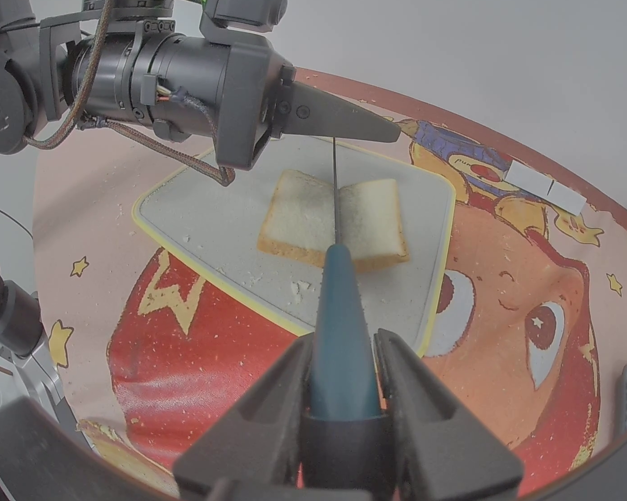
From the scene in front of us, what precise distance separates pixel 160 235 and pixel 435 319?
0.208 metres

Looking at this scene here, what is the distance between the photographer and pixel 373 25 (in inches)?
12.39

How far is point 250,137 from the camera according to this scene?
0.084 metres

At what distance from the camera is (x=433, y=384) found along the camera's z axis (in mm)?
62

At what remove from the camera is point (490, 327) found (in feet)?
0.413

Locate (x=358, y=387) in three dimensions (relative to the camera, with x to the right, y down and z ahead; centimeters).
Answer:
(1.3, 4.3, 6.7)

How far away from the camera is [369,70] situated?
1.272ft

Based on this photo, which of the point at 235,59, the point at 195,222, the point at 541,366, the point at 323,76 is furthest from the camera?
the point at 323,76

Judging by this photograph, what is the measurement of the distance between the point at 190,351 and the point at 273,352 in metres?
0.048

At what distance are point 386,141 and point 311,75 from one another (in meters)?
0.451

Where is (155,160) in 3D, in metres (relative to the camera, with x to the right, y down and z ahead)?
(-0.188, -0.097, 0.237)

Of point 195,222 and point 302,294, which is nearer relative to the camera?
point 302,294

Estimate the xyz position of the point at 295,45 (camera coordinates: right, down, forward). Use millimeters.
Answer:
(-63, -496, 445)

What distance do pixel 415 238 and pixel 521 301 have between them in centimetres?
9.7

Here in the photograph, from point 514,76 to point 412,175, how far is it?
0.984ft

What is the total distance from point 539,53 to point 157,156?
0.570 meters

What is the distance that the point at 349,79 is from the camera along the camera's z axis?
42.2cm

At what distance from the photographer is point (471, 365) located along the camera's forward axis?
10.9 centimetres

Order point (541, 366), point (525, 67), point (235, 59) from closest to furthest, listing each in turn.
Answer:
1. point (235, 59)
2. point (541, 366)
3. point (525, 67)

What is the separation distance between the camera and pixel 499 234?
0.568ft

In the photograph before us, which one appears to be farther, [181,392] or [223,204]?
[223,204]

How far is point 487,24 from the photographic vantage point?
19.7 centimetres

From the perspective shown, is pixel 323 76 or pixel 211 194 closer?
pixel 211 194
